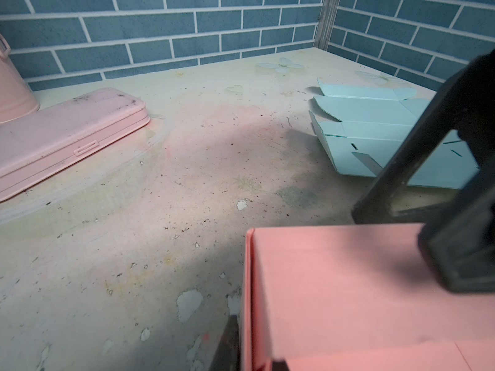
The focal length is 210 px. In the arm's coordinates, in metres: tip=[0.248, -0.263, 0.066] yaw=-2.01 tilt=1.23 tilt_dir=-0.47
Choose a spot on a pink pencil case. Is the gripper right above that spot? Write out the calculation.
Pink pencil case: pixel (50, 138)
Spot straight below the gripper: (244, 323)
Gap right in the image: about -0.209 m
Gap up in the image: about 0.182 m
Image right, in the arm's axes = (cos(yaw), sin(yaw)) = (cos(-2.01), sin(-2.01)) = (-0.425, -0.905)
Image up, in the arm's axes = (-sin(yaw), cos(yaw)) = (0.905, -0.425)
Move = gap right * image right + gap up * image up = -0.209 * (-0.425, -0.905) + 0.182 * (0.905, -0.425) = (0.254, 0.112) m
Goal = tip + move = (0.248, -0.263) + (0.254, 0.112) = (0.502, -0.151) m
Distance to move = sqrt(0.254^2 + 0.112^2) = 0.278 m
Lined up (within 0.02 m)? 0.278 >= 0.02, so no
